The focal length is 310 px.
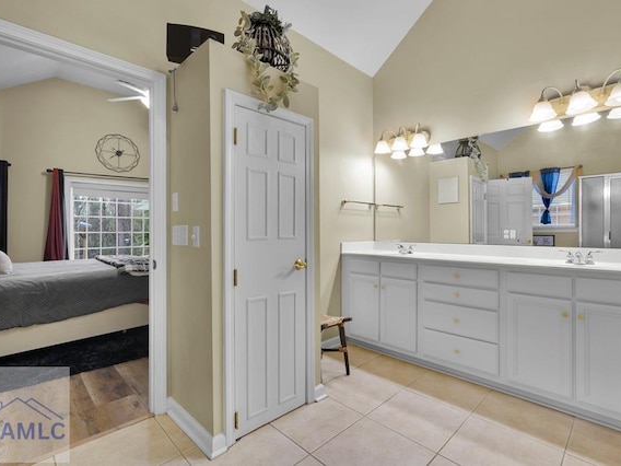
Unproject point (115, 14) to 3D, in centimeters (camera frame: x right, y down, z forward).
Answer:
(-114, -128, 188)

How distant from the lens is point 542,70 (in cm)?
245

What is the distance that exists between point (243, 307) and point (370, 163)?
7.97ft

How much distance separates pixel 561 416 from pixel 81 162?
6162 millimetres

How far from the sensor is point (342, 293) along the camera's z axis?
3307mm

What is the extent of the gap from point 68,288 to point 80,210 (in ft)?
8.35

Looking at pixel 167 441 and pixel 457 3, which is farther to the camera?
pixel 457 3

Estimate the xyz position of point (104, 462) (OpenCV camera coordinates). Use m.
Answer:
(-1.04, 1.16, 1.63)

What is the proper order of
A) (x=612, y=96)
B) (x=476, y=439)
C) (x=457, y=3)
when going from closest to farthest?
(x=476, y=439) < (x=612, y=96) < (x=457, y=3)

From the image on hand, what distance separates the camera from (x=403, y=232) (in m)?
3.40

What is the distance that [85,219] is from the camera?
502 cm

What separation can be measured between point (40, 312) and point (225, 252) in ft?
7.22

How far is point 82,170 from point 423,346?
523 cm

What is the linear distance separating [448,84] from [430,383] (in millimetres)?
2704

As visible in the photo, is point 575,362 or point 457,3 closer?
point 575,362

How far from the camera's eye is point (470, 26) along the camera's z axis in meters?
2.84

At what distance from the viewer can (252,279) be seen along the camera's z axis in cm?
186

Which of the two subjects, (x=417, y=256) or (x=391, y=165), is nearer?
(x=417, y=256)

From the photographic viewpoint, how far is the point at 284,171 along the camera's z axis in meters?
2.02

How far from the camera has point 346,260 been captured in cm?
327

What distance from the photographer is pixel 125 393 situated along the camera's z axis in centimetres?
231

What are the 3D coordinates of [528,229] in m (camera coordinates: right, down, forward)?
(1.81, -0.03, 2.55)

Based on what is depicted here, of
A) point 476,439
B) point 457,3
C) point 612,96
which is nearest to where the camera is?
point 476,439
